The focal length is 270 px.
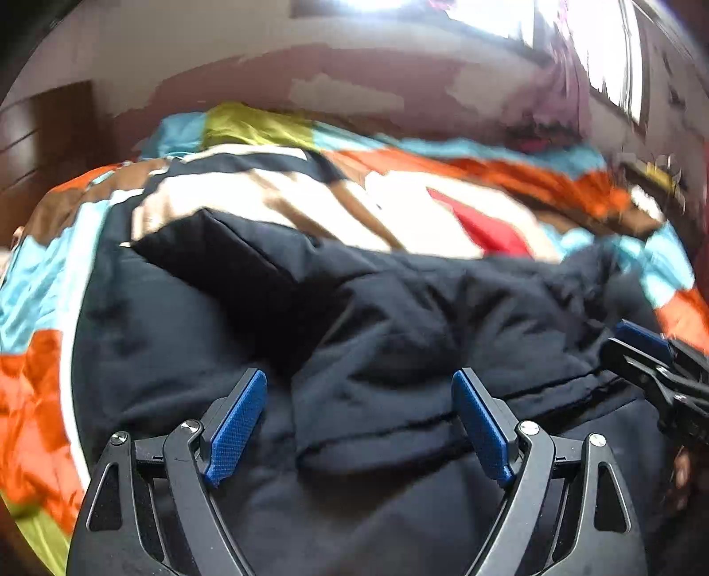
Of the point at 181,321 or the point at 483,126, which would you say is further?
the point at 483,126

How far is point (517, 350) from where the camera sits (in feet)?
0.405

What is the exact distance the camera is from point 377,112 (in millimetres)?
745

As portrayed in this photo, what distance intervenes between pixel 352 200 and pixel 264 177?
4.04 inches

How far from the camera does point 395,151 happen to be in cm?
51.2

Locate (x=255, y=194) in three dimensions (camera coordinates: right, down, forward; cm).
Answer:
(-10.1, -10.5, 24.6)

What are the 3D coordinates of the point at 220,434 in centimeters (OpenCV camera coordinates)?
(-4.1, 4.1, 6.7)

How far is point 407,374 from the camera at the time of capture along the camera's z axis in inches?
4.45

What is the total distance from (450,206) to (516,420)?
0.339 m

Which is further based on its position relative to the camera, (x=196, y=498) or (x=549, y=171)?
(x=549, y=171)

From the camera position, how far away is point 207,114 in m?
0.541

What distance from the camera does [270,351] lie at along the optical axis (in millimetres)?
138

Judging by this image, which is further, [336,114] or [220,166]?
[336,114]

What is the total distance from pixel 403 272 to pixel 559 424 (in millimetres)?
117

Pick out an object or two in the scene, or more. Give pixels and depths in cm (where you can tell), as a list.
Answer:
- patchwork cover [36, 377]
- dark navy padded jacket [399, 310]: 12.2 cm

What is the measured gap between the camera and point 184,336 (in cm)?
11.2

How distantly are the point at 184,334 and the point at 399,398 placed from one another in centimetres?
10.5

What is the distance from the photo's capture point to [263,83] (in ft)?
2.114
